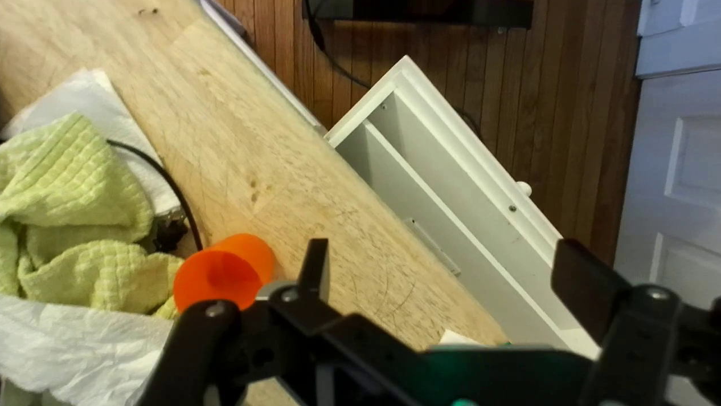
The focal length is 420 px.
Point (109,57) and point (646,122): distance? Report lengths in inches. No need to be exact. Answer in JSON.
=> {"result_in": 62}
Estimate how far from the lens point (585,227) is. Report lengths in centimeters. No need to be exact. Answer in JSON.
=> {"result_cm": 149}
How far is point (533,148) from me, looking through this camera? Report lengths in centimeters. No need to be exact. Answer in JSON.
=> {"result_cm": 142}
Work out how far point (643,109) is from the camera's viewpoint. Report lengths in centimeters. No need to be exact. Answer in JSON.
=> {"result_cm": 141}
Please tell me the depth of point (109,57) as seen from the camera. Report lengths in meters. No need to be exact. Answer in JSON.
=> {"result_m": 0.39}
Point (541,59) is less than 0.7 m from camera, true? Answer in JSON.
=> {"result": false}
